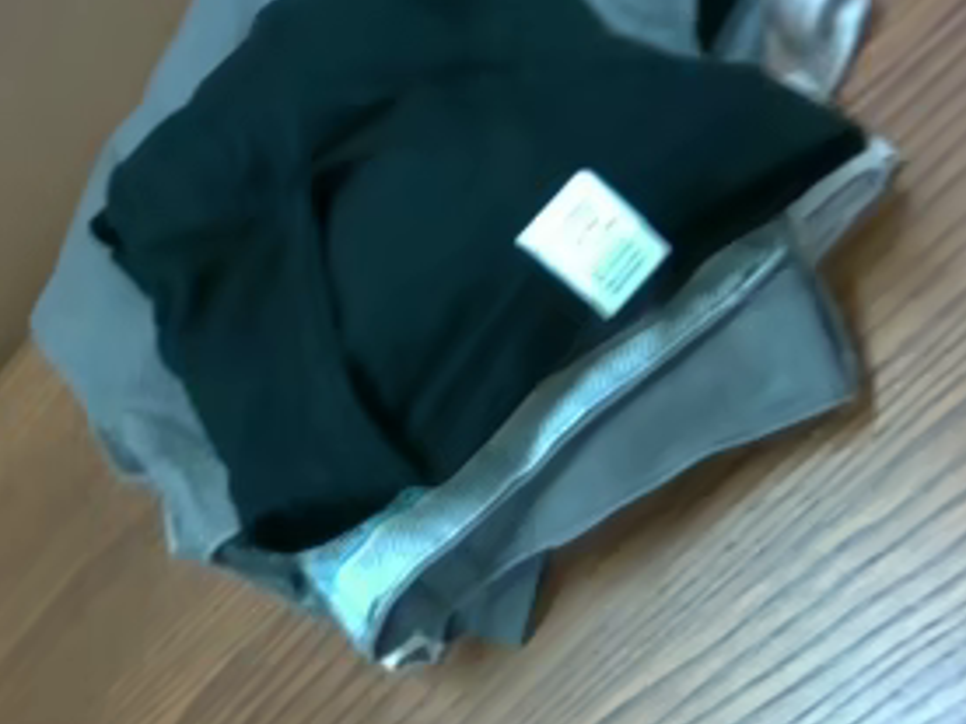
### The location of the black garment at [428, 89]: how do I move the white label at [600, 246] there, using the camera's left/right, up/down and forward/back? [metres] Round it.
Left by 0.05 m / up by 0.06 m / forward by 0.05 m

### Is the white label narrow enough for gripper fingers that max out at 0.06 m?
Yes

